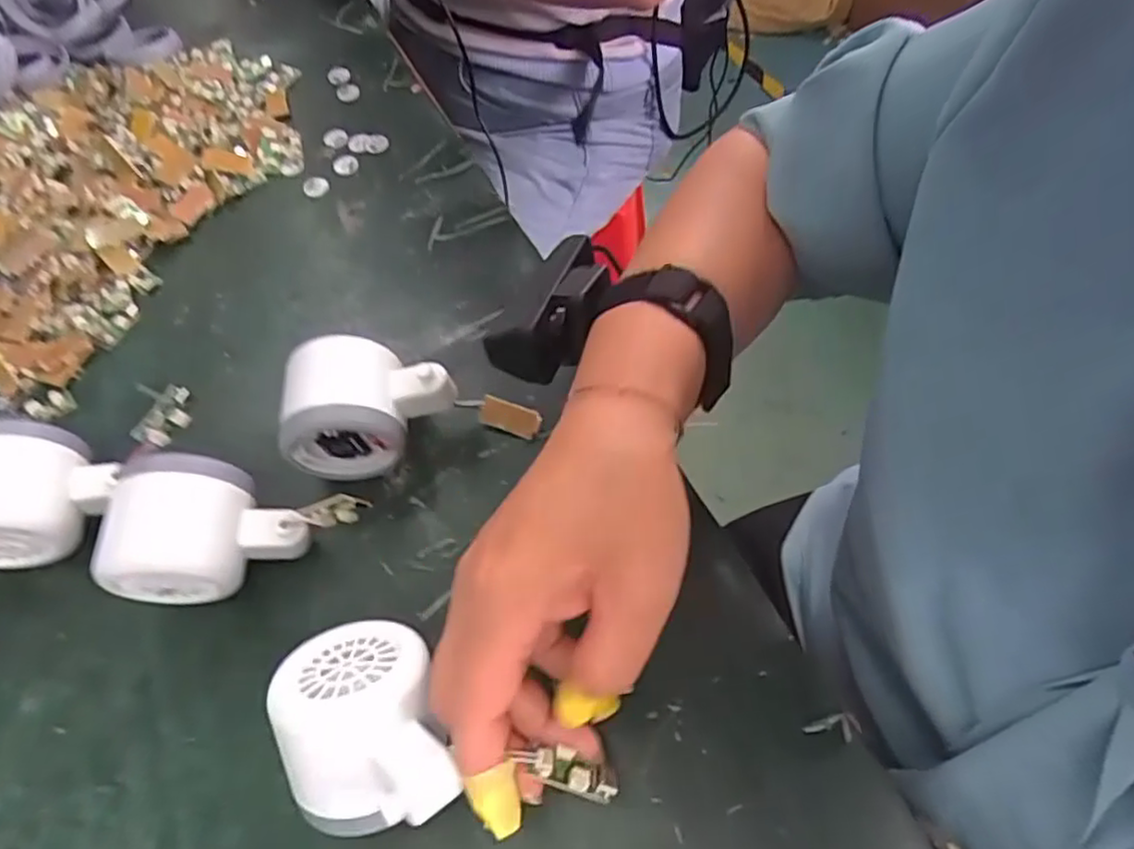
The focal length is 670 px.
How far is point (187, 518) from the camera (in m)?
0.28
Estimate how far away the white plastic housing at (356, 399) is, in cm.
33.8
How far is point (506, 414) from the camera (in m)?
0.35
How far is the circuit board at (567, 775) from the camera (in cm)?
23.3
